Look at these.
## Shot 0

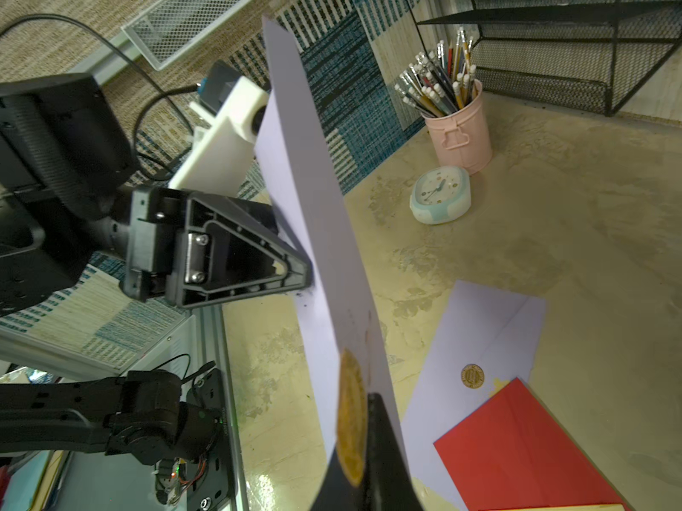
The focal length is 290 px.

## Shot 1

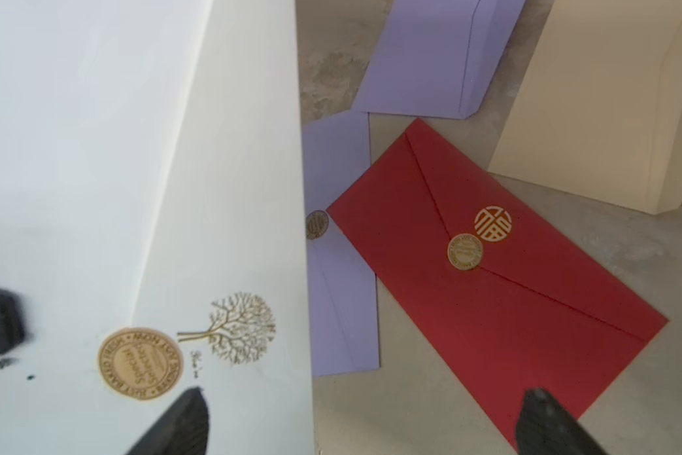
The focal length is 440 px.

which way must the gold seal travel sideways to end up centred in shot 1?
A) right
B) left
A

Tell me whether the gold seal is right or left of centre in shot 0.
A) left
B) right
B

